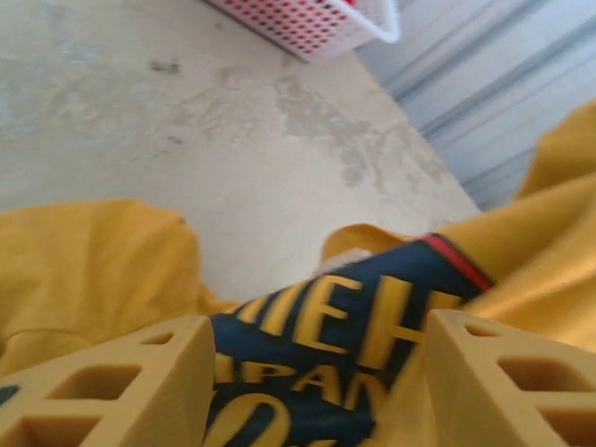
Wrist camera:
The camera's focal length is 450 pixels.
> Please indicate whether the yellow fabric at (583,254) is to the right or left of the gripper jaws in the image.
right
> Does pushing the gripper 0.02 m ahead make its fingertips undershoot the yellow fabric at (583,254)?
no
